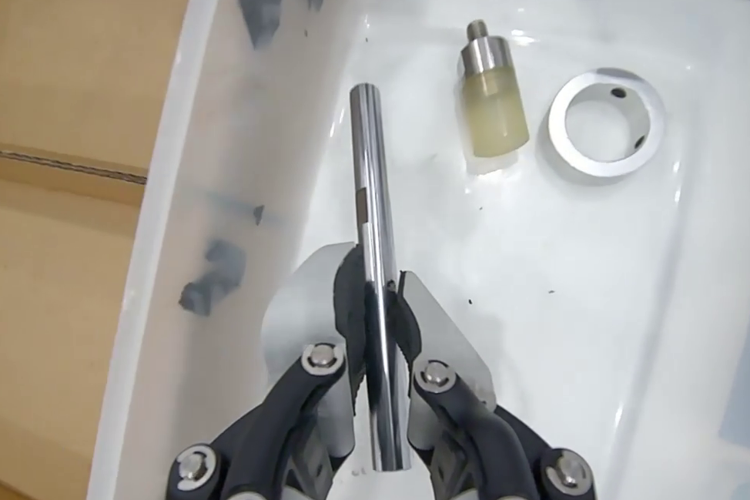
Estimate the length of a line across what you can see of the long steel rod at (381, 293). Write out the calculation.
True span ~ 13.2 cm
Endpoints: (369, 84), (392, 470)
Apparent span = sqrt((392 - 369)**2 + (470 - 84)**2) = 387 px
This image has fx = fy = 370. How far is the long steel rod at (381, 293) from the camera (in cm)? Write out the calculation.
Depth = focal length * true span / apparent span = 370 * 13.2 / 387 = 12.6 cm
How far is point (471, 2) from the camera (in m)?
0.181
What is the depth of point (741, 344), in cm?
16.1
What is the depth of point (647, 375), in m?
0.167
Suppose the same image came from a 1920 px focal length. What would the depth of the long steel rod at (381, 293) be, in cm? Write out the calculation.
Depth = focal length * true span / apparent span = 1920 * 13.2 / 387 = 65.5 cm
